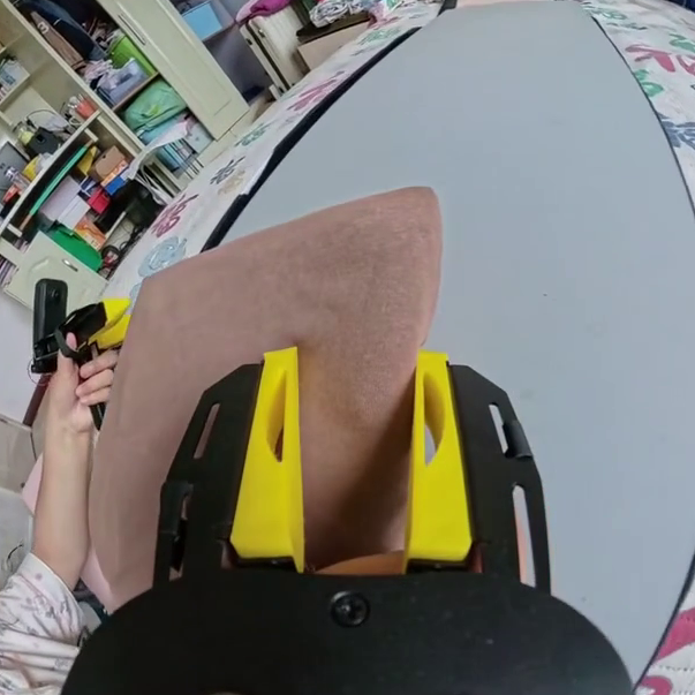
(1) Is the spot at (108, 257) in excess of 500 cm from the lens?
A. Yes
B. No
Solution: B
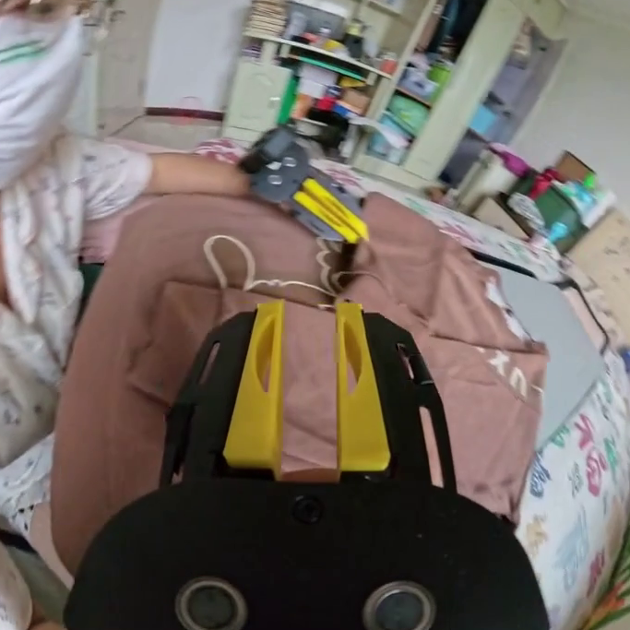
(2) Is the spot at (461, 188) in excess of 200 cm from the lens?
A. No
B. Yes
Solution: B
